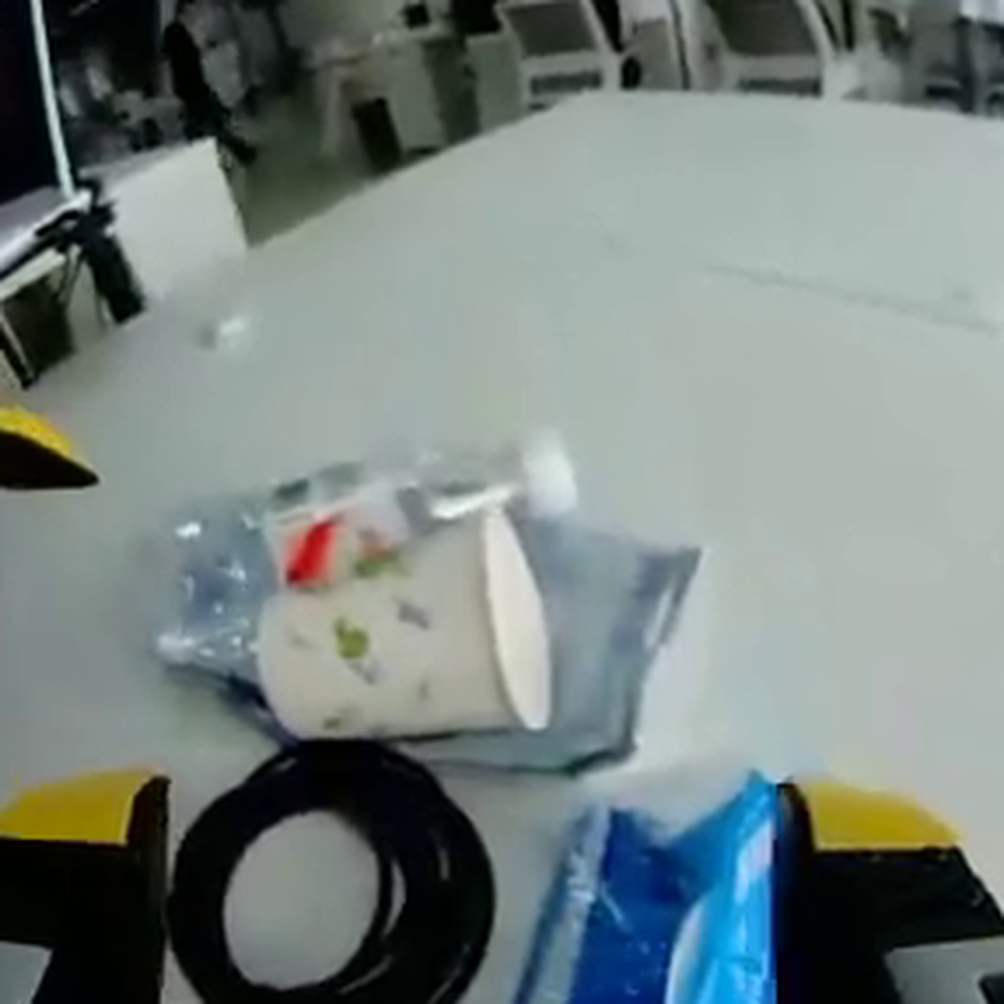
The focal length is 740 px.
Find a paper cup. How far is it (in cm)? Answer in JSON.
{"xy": [432, 641], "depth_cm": 20.2}
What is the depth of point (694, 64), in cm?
318.7
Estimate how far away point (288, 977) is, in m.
0.18
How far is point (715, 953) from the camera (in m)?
0.14
